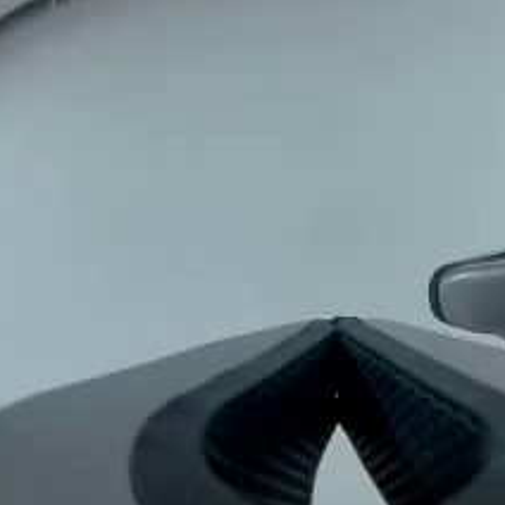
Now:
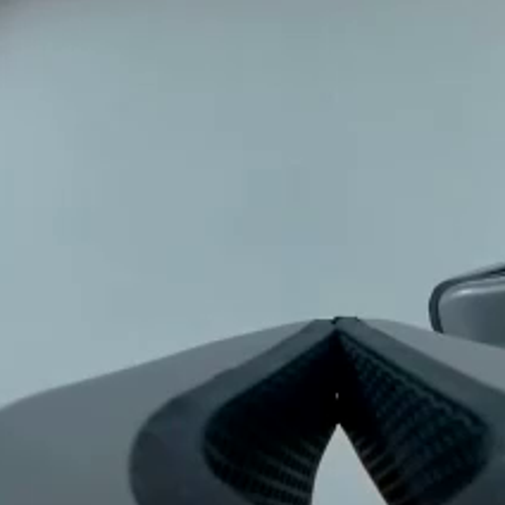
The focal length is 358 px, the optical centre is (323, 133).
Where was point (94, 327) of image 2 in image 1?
[79, 352]
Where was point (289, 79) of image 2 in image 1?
[229, 128]
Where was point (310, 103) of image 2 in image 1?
[247, 150]
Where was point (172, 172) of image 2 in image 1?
[135, 217]
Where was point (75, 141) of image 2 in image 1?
[56, 191]
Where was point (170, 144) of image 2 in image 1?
[132, 191]
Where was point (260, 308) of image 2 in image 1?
[208, 334]
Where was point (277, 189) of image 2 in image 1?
[219, 230]
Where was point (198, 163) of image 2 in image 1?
[156, 208]
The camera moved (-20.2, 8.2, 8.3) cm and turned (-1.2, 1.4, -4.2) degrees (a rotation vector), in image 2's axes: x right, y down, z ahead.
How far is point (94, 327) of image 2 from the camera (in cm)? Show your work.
In image 1: (79, 352)
Lens distortion: too large to triangulate
Estimated depth ≈ 73.8 cm
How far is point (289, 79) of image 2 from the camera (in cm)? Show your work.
In image 1: (229, 128)
Lens distortion: small
Without the rotation = (229, 128) rotated by (1.2, -1.4, 4.2) degrees = (220, 113)
Shift in x = 220 - 289 = -69 px
Pixels from centre = 220 - 323 = -103 px
Depth = (focal length · move right - pixels from centre · move ahead) / shift = (358 · (-20.2) - (-103) · 8.3) / (-69) = (-7231.6 - (-854.9)) / (-69) = -6376.7 / (-69) = 92.4 cm
